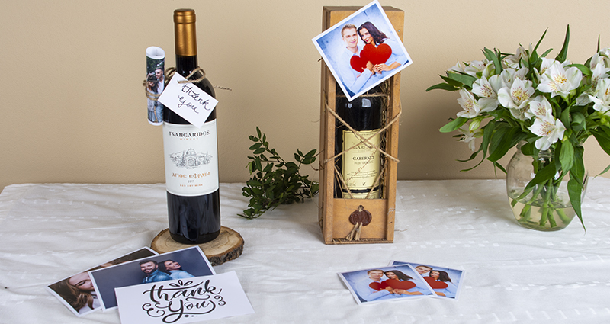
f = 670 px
3D distance between the wooden crate box at (328, 126) and the small instant photo at (150, 272) - 29.7 cm.
the small instant photo at (150, 272) depth value - 83.7 cm.
lens-to-green foliage sprig at (275, 178) distance - 105.0 cm.
the dark wine bottle at (191, 153) depth - 84.7 cm.
nearer the camera, the surface at (416, 39) or the wooden crate box at (328, 126) - The wooden crate box at (328, 126).
depth reading for the glass vase at (540, 196) - 98.0 cm.
